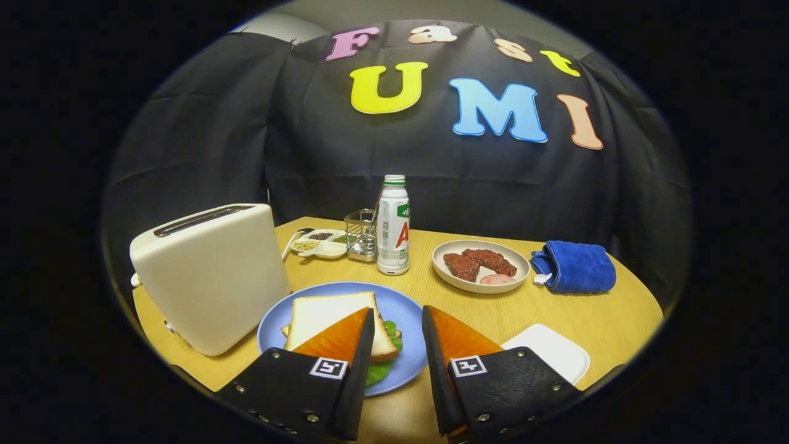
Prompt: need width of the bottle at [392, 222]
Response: My estimate is 2.2 in.

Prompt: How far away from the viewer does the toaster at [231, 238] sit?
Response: The depth is 5.9 in.

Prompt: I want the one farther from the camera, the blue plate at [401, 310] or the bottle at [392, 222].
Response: The bottle is farther.

